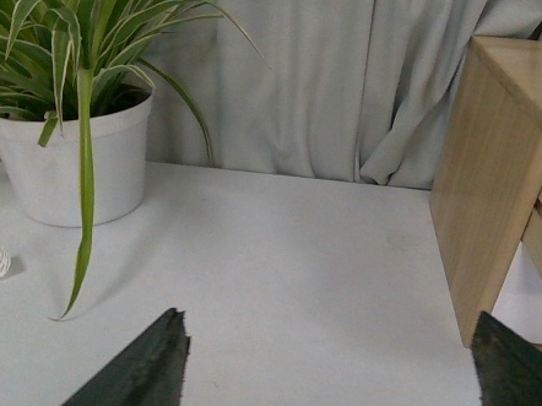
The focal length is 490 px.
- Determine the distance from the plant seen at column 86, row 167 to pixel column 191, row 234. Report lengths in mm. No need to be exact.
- 173 mm
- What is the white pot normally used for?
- Holding a plant
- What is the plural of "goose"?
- Geese
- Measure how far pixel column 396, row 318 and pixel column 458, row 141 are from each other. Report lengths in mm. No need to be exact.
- 211 mm
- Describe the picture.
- A leafy green plant in a white pot and a light wooden box-like object stand on a white surface in front of a grey curtain, with dark gripper tips at the bottom edge.
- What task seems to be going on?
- Unclear; the gripper isn't holding anything visible
